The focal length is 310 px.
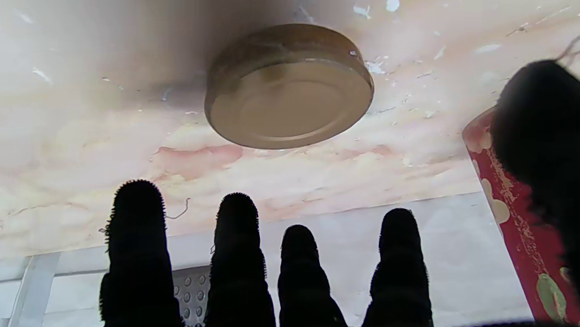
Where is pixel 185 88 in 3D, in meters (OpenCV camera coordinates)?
(-0.053, -0.038, 0.156)

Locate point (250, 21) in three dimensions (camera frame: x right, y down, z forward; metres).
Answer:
(-0.016, -0.058, 0.126)

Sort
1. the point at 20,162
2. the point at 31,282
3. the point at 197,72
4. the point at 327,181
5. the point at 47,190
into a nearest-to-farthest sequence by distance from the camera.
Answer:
the point at 197,72 → the point at 20,162 → the point at 47,190 → the point at 327,181 → the point at 31,282

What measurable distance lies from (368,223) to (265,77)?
0.39m

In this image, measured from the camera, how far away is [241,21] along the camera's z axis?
0.412 ft

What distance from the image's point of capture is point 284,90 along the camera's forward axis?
5.46 inches

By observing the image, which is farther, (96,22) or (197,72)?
(197,72)

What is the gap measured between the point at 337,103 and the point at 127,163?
0.15m

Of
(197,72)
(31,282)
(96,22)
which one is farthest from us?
(31,282)

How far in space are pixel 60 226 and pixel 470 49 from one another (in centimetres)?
39.1

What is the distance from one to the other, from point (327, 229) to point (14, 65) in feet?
1.35

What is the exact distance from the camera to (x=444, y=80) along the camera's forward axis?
0.18 metres

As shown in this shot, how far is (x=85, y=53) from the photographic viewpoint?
12.7 centimetres

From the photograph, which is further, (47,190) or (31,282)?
(31,282)

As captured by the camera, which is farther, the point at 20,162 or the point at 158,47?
the point at 20,162

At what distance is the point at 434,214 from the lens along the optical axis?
52.2 cm

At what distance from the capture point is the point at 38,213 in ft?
0.91

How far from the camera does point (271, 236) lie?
18.24 inches

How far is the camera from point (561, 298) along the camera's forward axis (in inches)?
8.31

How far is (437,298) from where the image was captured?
1.536 feet

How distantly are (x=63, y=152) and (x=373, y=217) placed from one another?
393mm

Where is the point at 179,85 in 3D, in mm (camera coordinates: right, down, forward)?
(-55, -39, 153)

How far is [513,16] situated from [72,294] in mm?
555
